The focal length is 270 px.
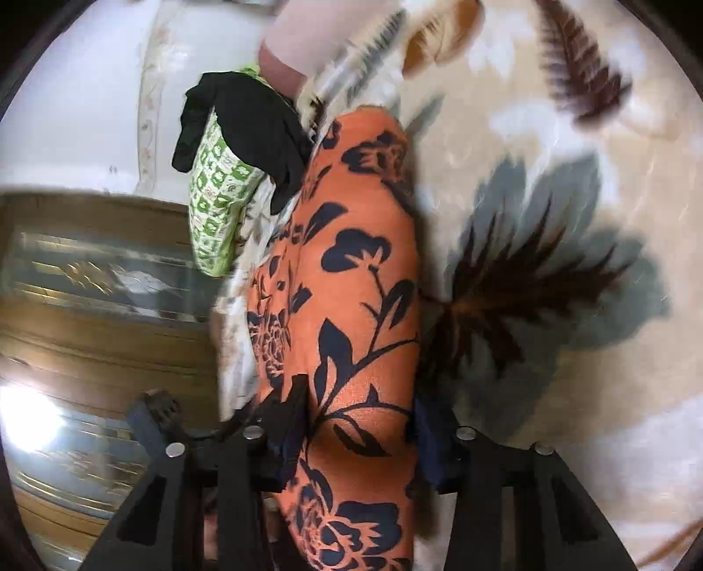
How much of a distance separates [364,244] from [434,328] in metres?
0.070

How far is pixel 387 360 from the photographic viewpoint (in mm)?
106

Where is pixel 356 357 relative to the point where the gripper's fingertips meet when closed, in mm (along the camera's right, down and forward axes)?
(-1, -17, -22)

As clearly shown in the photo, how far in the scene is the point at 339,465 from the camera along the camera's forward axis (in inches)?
3.87

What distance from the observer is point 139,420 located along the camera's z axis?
153 mm

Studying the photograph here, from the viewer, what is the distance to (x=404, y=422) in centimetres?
10.3

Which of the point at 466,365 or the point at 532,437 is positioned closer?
the point at 532,437

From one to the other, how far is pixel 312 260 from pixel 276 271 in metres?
0.126

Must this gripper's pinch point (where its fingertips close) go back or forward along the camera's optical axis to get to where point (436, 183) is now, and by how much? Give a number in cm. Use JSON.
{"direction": "forward", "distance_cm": 3.7}

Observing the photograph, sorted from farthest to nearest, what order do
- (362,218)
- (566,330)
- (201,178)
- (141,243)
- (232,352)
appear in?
(141,243) > (232,352) > (201,178) > (362,218) > (566,330)

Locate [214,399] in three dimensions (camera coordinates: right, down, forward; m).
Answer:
(-0.622, 0.396, 1.027)

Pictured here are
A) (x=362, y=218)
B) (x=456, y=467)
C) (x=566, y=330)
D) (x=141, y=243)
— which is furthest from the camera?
(x=141, y=243)

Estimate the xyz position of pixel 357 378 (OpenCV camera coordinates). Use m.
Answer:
(0.000, 0.027, 0.105)

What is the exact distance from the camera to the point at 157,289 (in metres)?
0.954

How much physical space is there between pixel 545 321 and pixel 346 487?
0.113 m

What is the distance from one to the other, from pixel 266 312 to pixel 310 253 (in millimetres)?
132

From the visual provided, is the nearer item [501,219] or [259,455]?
[259,455]

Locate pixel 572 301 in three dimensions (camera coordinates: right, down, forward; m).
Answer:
(0.094, -0.004, 0.090)

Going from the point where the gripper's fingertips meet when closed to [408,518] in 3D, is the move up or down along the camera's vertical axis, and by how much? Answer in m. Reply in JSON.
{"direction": "down", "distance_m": 0.058}

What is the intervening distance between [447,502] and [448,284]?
0.123 meters

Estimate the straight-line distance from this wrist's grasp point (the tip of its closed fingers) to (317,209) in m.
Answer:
0.093

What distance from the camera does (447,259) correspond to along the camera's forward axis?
154mm

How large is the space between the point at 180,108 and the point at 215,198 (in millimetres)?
578

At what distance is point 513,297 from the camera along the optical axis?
0.382 ft

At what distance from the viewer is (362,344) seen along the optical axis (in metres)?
0.108

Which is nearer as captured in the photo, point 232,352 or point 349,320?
point 349,320

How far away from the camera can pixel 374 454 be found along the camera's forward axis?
0.098 m
